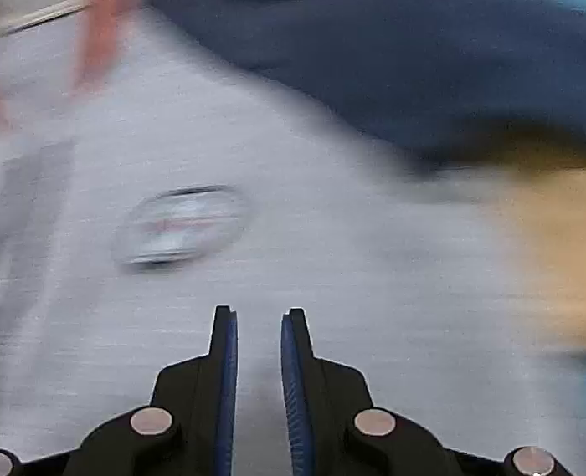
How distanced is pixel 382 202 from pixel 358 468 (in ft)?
0.405

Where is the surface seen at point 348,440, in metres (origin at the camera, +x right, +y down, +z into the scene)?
(0.009, 0.032, 0.077)

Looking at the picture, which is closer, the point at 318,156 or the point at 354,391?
the point at 354,391

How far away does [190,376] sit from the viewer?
9.3 centimetres

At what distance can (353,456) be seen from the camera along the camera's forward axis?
77 millimetres

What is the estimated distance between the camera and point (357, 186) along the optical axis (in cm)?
19.0

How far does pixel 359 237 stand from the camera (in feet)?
0.599

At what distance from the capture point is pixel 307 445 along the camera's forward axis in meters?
0.079

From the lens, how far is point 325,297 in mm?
175

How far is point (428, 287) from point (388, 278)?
0.014 metres

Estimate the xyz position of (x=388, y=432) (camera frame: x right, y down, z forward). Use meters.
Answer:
(0.015, 0.031, 0.077)

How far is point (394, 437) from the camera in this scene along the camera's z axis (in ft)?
0.250

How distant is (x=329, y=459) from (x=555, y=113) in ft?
0.485

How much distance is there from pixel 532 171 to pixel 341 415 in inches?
5.34

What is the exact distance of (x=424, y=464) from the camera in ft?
0.229

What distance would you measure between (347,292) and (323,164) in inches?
2.03

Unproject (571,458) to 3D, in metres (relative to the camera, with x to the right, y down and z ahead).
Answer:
(0.088, 0.070, 0.134)

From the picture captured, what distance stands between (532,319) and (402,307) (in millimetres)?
44

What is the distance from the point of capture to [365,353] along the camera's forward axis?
16.3 cm
